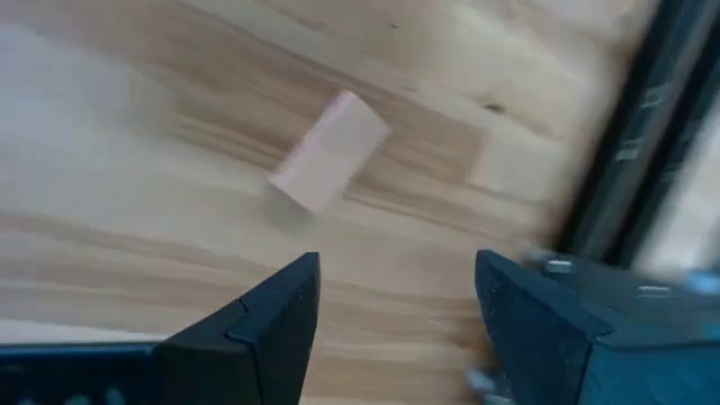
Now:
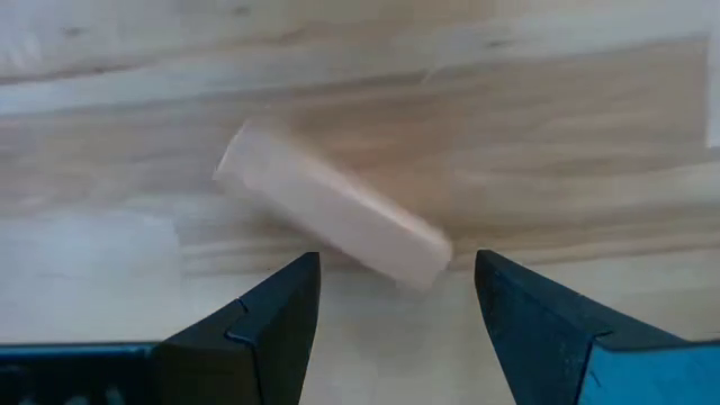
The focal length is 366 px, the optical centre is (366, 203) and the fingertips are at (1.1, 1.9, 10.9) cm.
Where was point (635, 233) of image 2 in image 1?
[427, 209]
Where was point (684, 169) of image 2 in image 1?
[458, 188]
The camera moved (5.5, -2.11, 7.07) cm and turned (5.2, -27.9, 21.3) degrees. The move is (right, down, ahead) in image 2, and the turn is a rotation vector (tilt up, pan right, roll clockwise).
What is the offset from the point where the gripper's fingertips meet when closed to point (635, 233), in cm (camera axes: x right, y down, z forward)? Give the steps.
Same point in image 1: (427, 209)
Lens distortion: small
With the camera's turn undone = (427, 209) rotated by (-5.2, 27.9, -21.3) degrees = (645, 181)
Disparity in y = 181 - 233 = -52 px
Pixels from centre = 181 - 203 = -22 px
Depth = (focal length * move down - pixels from centre * move ahead) / disparity = (366 * (-2.11) - (-22) * 7.07) / (-52) = (-772.26 - (-155.54)) / (-52) = -616.72 / (-52) = 11.9 cm
Right of the camera = (x - centre x) * depth / focal length = (635 - 366) * 11.9 / 366 = 8.7 cm
Down from the camera = (y - centre y) * depth / focal length = (233 - 203) * 11.9 / 366 = 1.0 cm
From the fingertips = (right, down, depth) - fingertips = (8.7, 1.0, 11.9) - (1.1, 1.9, 10.9) = (7.6, -0.9, 1.0) cm
Is that point where the fingertips would close? no
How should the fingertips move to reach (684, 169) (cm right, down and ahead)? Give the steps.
Same point in image 1: (458, 188)
Lens distortion: small
With the camera's turn undone = (458, 188) rotated by (-5.2, 27.9, -21.3) degrees = (679, 140)
Disparity in y = 140 - 169 = -29 px
Pixels from centre = 140 - 203 = -63 px
Depth = (focal length * move down - pixels from centre * move ahead) / disparity = (366 * (-2.11) - (-63) * 7.07) / (-29) = (-772.26 - (-445.41)) / (-29) = -326.85 / (-29) = 11.3 cm
Right of the camera ~ 10.0 cm
Down from the camera ~ -1.1 cm
From the fingertips = (right, down, depth) - fingertips = (10.0, -1.1, 11.3) - (1.1, 1.9, 10.9) = (8.9, -3.0, 0.4) cm
Is that point where the fingertips would close? no
